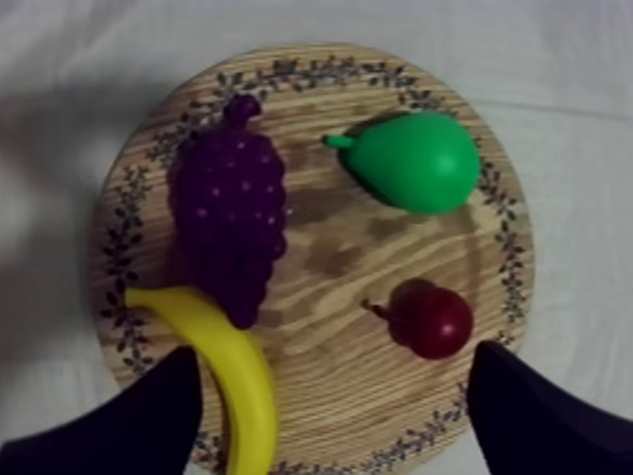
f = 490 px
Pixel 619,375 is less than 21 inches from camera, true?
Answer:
yes
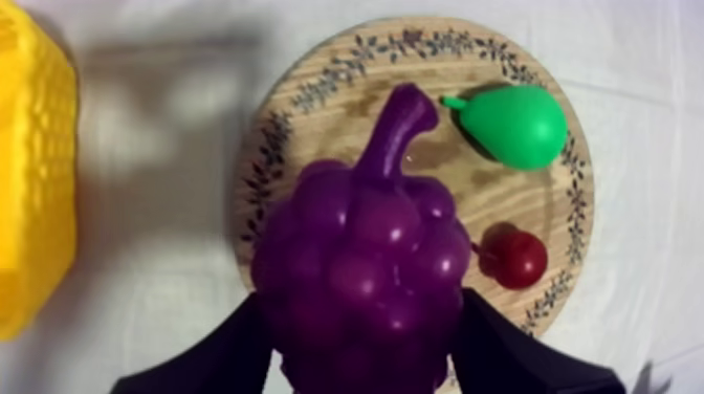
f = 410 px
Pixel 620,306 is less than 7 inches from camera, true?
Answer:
no
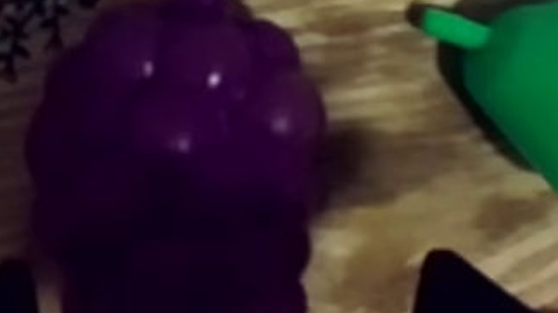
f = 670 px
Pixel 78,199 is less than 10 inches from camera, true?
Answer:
yes
